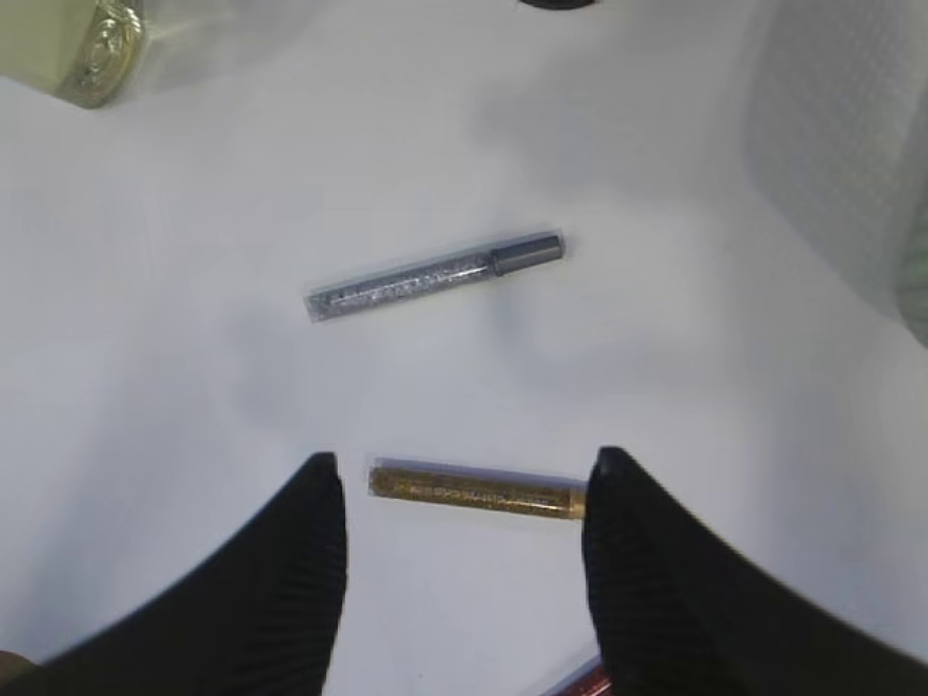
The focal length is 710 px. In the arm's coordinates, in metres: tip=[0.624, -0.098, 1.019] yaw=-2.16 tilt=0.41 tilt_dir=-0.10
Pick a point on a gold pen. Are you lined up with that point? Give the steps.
Gold pen: pixel (476, 489)
Going straight down, the gripper lands at: (547, 343)
Gap right in the picture: about -0.033 m
Gap up in the picture: about -0.070 m
Picture right, in the arm's axes = (cos(yaw), sin(yaw)) = (cos(-2.16), sin(-2.16)) = (-0.556, -0.831)
Picture up, in the arm's axes = (-sin(yaw), cos(yaw)) = (0.831, -0.556)
Move = gap right * picture right + gap up * picture up = -0.033 * (-0.556, -0.831) + (-0.070) * (0.831, -0.556) = (-0.040, 0.066) m
New position = tip + move = (0.624, -0.098) + (-0.040, 0.066) = (0.584, -0.032) m
Length of the move = sqrt((-0.040)^2 + 0.066^2) = 0.077 m
Lined up (within 0.02 m)? 0.077 >= 0.02, so no
